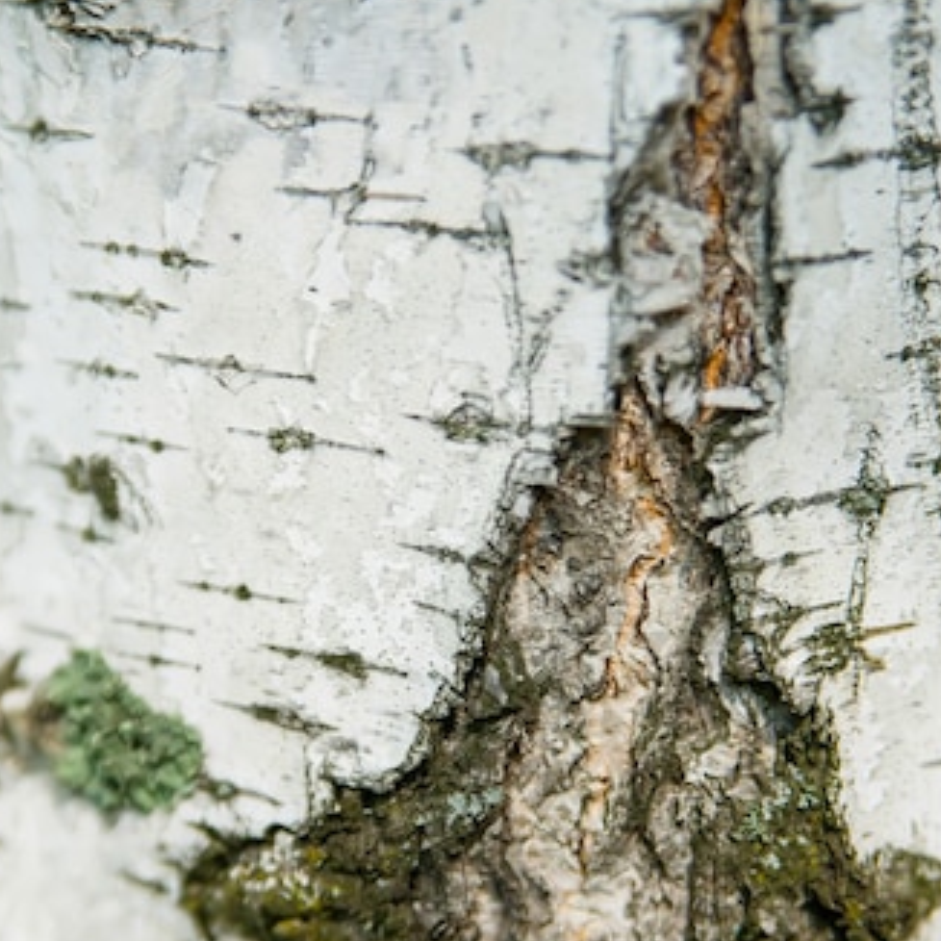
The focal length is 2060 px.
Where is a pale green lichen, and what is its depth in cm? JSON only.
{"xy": [116, 740], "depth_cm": 28.2}
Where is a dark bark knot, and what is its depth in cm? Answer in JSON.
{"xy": [604, 884], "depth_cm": 27.4}
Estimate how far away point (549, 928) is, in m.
0.27
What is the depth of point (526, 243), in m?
0.26
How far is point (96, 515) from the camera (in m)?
0.28
